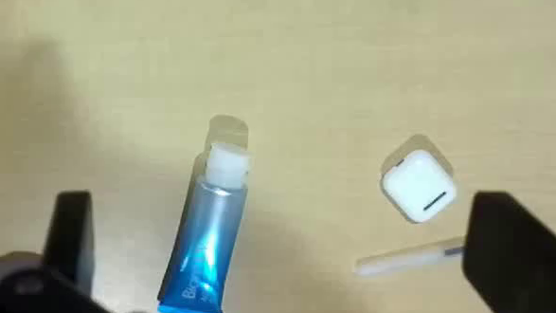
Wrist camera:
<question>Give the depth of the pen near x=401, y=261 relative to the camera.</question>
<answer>59.8 centimeters</answer>
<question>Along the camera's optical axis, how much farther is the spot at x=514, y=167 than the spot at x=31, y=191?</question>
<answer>8.6 centimeters</answer>
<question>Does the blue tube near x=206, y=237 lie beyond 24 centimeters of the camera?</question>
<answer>yes</answer>
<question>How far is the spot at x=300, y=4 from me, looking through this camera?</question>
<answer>51.0 centimeters</answer>
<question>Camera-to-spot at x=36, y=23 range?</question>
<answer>47.1 centimeters</answer>
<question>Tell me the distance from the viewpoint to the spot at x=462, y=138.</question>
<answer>57.6 centimeters</answer>
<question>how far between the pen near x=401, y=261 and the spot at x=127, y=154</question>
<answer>24.4 centimeters</answer>
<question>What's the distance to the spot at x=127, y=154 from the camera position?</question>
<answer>51.7 centimeters</answer>
